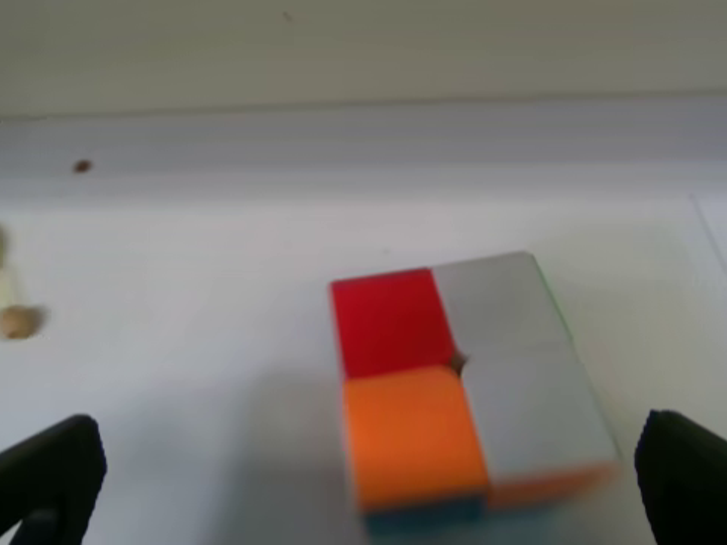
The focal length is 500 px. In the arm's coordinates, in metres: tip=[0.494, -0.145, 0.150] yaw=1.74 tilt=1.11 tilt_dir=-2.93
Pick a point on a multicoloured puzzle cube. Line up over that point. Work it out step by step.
Multicoloured puzzle cube: at (479, 432)
Where the gripper would land: (343, 460)
Gap right in the image ≈ 0.028 m
Gap up in the image ≈ 0.005 m
Image right, in the arm's axes = (cos(yaw), sin(yaw)) = (cos(1.74), sin(1.74)) = (-0.168, 0.986)
Image up, in the arm's axes = (-sin(yaw), cos(yaw)) = (-0.986, -0.168)
Move = gap right × image right + gap up × image up = 0.028 × (-0.168, 0.986) + 0.005 × (-0.986, -0.168) = (-0.010, 0.027) m
New position = tip + move = (0.494, -0.145) + (-0.010, 0.027) = (0.484, -0.118) m
Length of the move = √((-0.010)² + 0.027²) = 0.029 m
Lined up before the move (within 0.02 m)? 0.029 ≥ 0.02, so no
